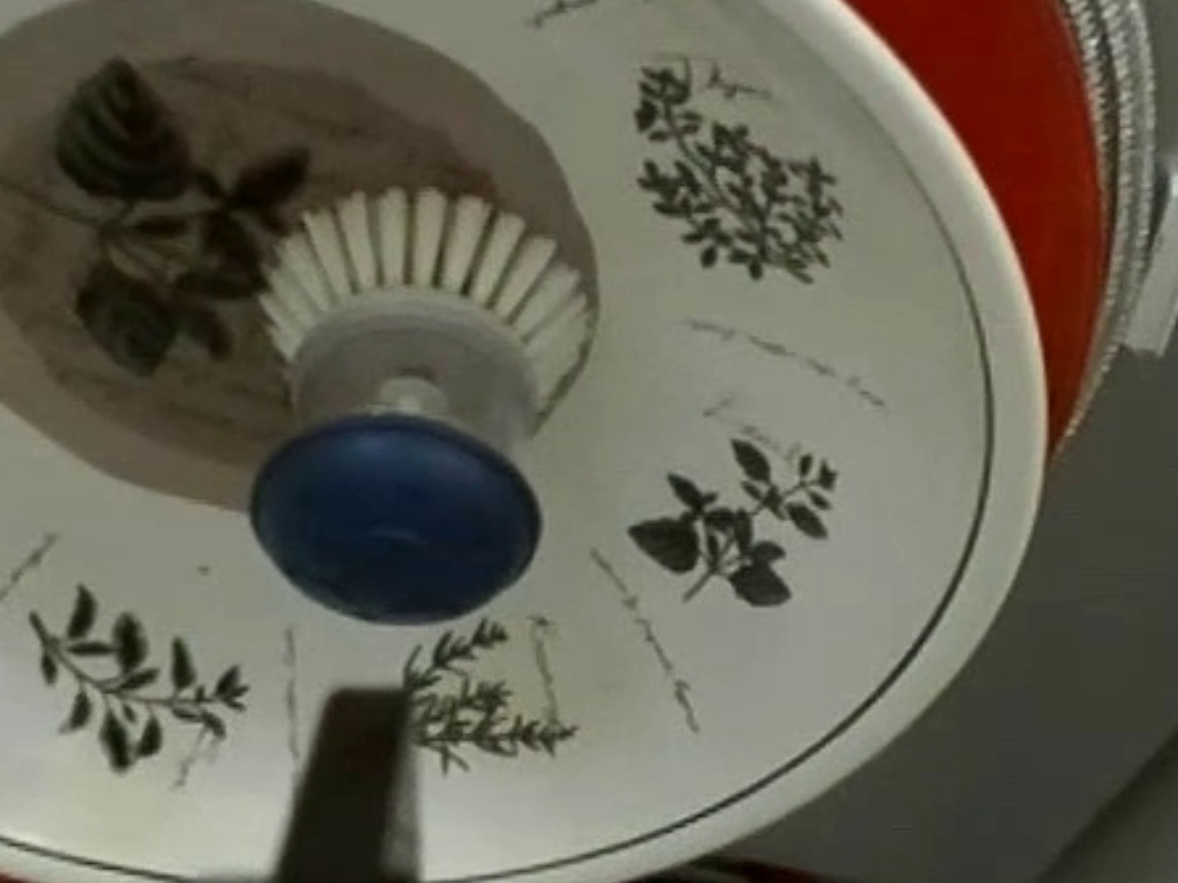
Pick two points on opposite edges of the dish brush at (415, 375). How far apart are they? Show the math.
Real size ~ 9.0 cm
Endpoints: (367, 617), (451, 197)
Size in pixels = sqrt((451 - 367)**2 + (617 - 197)**2) = 428 px
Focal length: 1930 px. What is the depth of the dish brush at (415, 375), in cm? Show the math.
Distance from the camera = focal length * real size / size in pixels = 1930 * 9.0 / 428 = 40.6 cm
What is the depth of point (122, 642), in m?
0.493
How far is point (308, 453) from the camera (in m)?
0.381
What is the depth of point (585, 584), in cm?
47.6
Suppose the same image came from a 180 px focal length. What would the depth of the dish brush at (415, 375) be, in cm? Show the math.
Distance from the camera = focal length * real size / size in pixels = 180 * 9.0 / 428 = 3.8 cm
